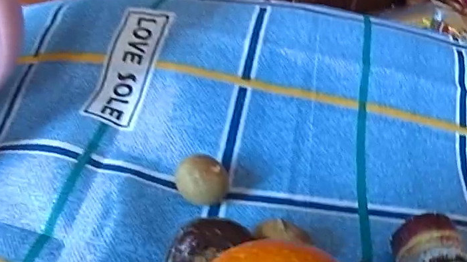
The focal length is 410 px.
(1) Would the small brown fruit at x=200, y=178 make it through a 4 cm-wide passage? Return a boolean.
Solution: True
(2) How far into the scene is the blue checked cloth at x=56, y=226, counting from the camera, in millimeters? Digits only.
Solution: 175
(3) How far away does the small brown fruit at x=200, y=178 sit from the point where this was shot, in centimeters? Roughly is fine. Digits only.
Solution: 19
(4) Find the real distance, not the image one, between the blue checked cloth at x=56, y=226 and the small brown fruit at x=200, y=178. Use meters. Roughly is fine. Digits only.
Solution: 0.08
